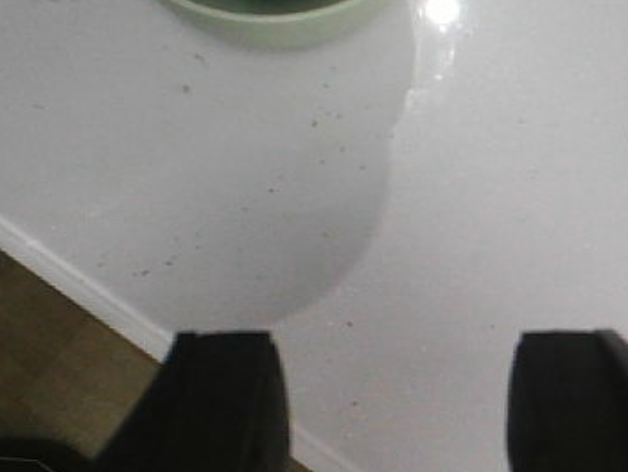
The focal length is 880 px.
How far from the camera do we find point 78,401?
105.5cm

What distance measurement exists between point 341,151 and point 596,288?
0.12 meters

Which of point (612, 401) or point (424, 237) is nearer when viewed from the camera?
point (612, 401)

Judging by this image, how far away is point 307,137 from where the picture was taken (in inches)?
14.28

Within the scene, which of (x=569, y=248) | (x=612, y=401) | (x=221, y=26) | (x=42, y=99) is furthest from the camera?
(x=42, y=99)

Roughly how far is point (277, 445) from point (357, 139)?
0.26 meters

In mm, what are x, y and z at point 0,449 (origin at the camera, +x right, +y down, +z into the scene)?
(-346, 234, 1041)

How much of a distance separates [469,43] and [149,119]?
0.14 m

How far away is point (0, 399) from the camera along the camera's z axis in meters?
1.06

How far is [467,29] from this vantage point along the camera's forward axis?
376 millimetres

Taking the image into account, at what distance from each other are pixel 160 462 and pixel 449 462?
0.25 m

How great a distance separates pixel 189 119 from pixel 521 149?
5.42 inches

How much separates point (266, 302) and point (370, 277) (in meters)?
0.04

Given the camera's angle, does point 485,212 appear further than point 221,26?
Yes

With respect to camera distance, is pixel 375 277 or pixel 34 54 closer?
pixel 375 277

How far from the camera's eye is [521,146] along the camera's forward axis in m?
0.36

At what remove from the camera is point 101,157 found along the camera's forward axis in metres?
0.36

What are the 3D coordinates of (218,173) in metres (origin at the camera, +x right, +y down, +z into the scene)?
(-0.039, -0.025, 0.359)

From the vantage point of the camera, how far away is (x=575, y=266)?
344 mm

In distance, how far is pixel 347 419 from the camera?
0.33 meters

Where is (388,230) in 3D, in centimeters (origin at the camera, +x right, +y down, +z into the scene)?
(3.0, -0.2, 35.0)

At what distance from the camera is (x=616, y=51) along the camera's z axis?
0.37 meters

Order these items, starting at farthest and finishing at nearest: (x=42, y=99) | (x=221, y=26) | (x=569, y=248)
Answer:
(x=42, y=99), (x=569, y=248), (x=221, y=26)
